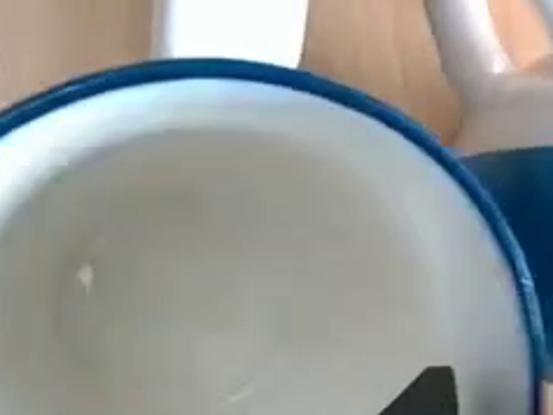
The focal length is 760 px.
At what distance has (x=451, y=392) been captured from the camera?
0.093 metres

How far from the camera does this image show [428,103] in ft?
0.681

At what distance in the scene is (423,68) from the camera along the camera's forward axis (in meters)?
0.205

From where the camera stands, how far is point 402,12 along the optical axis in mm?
203

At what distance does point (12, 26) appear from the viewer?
223 millimetres

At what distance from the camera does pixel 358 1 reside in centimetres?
20.0

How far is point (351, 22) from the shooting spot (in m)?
0.200

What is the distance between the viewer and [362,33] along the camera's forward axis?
0.201 meters

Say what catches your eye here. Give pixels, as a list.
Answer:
- white mug [138, 315]
